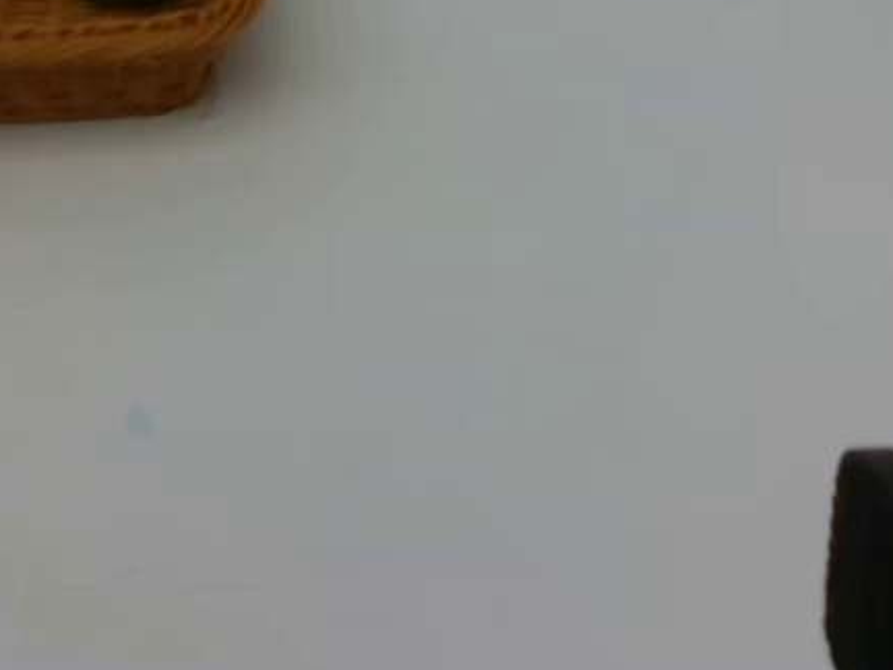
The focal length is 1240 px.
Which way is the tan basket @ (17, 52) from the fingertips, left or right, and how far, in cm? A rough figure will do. 14 cm left
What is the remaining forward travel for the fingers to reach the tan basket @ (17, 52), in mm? approximately 376 mm
